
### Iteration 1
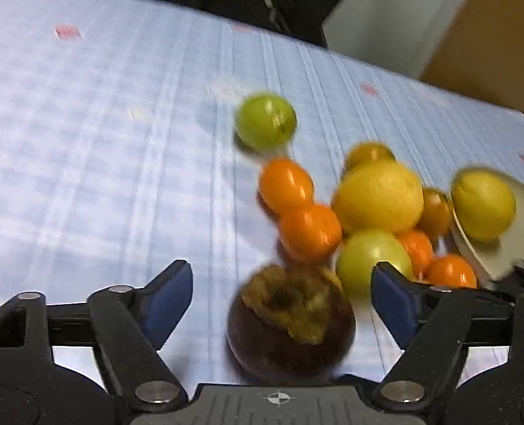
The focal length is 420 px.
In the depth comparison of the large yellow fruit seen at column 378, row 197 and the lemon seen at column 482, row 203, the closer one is the large yellow fruit.
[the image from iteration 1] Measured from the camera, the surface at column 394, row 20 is 125.2 cm away.
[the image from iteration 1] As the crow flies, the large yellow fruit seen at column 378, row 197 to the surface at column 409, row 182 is 2.5 cm.

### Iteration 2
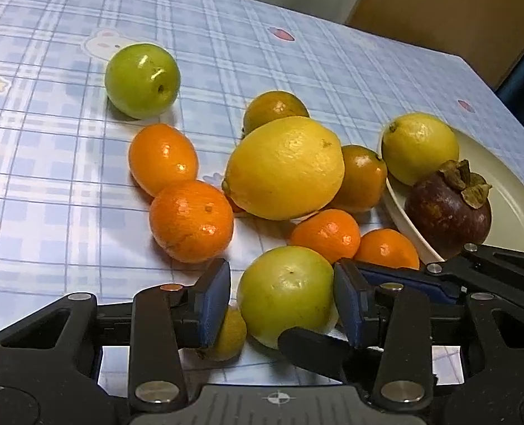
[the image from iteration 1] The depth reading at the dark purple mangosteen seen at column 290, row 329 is 17.5 cm.

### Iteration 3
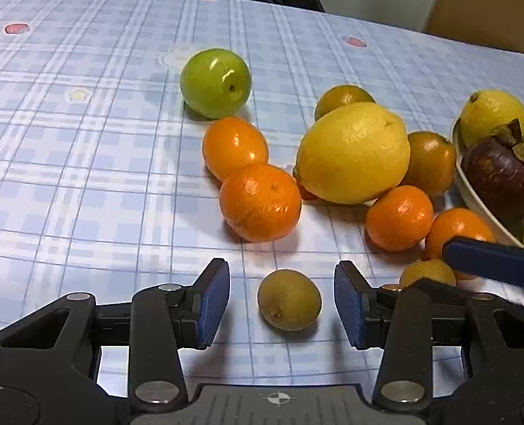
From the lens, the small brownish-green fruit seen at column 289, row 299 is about 17.1 cm away.
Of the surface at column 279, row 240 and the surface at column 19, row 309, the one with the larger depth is the surface at column 279, row 240.
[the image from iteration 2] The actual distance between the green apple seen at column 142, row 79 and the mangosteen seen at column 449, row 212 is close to 19.9 cm.
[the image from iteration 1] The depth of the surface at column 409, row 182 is 27.0 cm.
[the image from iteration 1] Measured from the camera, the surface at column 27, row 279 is 19.7 cm away.
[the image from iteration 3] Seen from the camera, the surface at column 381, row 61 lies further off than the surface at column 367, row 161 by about 19.7 cm.
